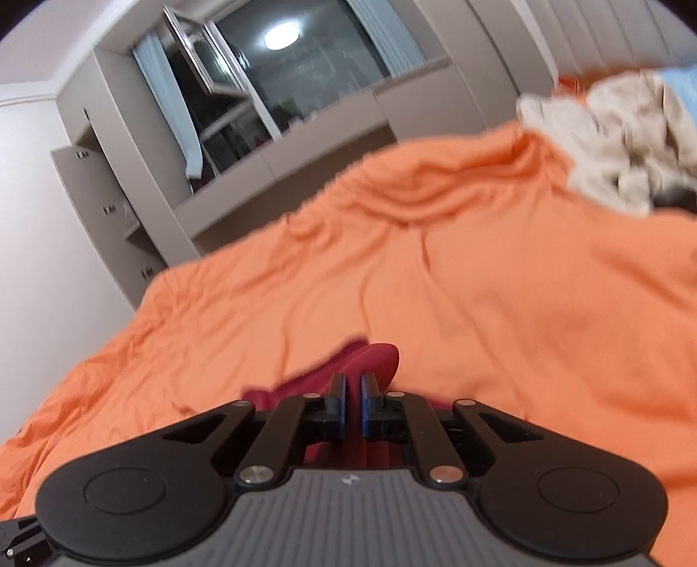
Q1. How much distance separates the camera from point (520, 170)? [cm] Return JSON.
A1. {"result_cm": 53.3}

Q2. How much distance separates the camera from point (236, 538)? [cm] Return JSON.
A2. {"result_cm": 3.9}

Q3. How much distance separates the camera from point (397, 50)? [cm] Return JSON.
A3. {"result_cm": 161.5}

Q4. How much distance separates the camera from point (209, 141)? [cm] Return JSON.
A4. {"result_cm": 217.1}

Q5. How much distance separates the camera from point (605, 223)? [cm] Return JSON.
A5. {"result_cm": 26.4}

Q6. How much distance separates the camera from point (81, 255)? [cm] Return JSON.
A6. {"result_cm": 153.2}

